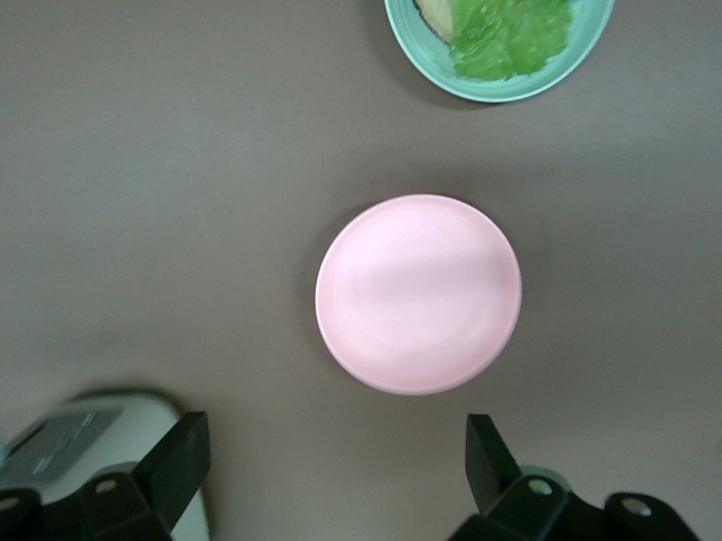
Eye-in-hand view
Does the photo show a pink plate? (Y/N)
Y.
how far away is point (29, 98) from the camera in this shot
Approx. 15.3 in.
